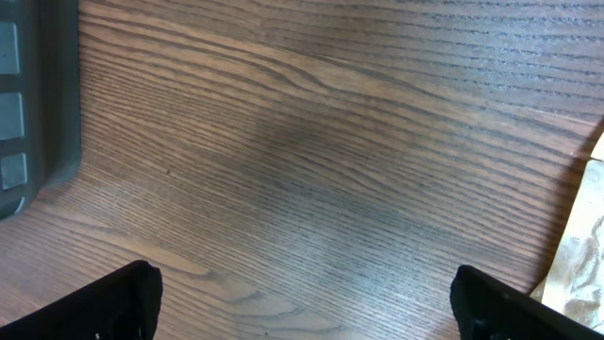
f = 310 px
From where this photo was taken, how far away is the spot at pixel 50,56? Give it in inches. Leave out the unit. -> 7.6
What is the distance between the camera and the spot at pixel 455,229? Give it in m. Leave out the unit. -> 0.170
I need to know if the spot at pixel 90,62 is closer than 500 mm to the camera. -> yes
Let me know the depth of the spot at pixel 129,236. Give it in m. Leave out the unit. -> 0.245
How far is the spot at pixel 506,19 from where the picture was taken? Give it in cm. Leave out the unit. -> 13.8
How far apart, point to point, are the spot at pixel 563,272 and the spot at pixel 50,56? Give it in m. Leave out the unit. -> 0.323
